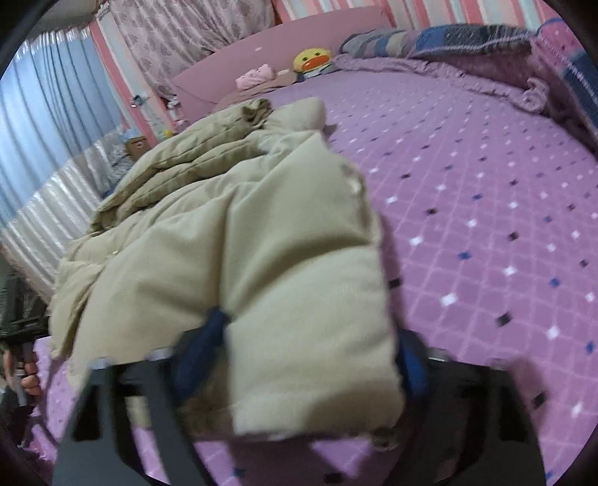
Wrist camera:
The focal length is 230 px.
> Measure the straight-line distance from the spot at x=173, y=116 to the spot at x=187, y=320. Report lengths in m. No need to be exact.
Approximately 2.43 m.
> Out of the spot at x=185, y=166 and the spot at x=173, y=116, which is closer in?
Should be the spot at x=185, y=166.
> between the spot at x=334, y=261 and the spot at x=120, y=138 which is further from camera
That would be the spot at x=120, y=138.
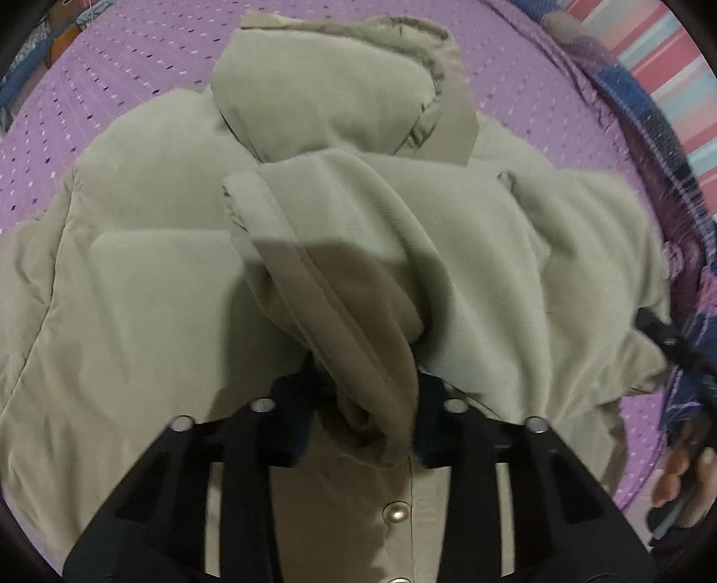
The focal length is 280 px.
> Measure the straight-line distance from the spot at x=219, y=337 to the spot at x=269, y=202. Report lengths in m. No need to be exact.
Approximately 0.07 m.
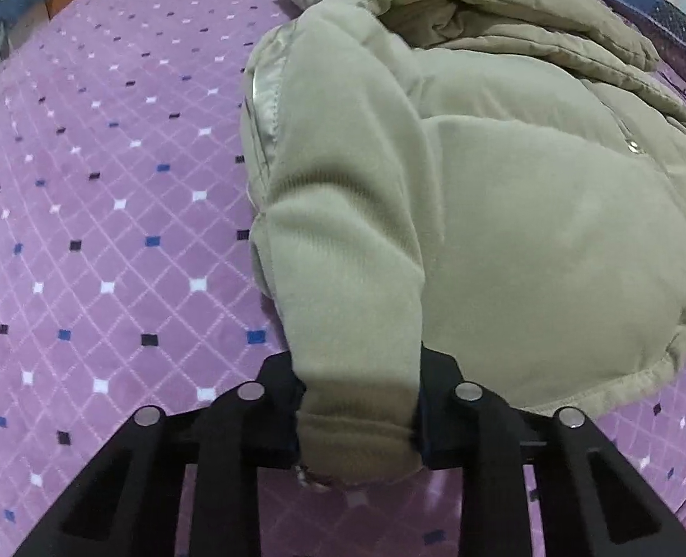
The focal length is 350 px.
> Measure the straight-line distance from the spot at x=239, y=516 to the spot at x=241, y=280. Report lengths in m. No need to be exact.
Approximately 0.11 m.
